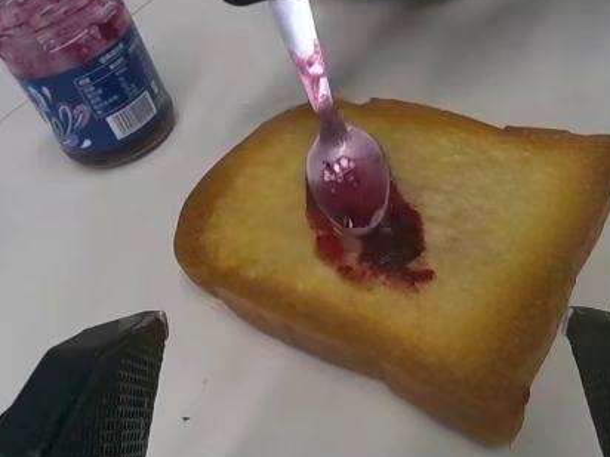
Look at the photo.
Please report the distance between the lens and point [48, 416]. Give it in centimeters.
Around 6.4 cm

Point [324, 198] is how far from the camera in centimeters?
Around 19.1 cm

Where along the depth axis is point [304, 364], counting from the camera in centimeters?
Around 18.7 cm

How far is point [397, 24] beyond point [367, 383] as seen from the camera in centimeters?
Around 13.5 cm

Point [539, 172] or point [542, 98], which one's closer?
Point [539, 172]

